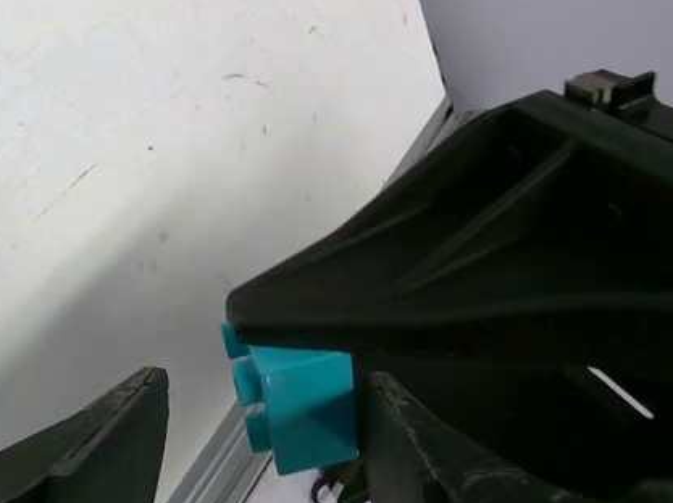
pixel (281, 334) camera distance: 13.0 cm.
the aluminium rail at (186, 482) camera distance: 32.7 cm.
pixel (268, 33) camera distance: 38.0 cm.
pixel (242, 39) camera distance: 36.3 cm.
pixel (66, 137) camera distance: 27.0 cm.
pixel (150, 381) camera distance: 13.0 cm.
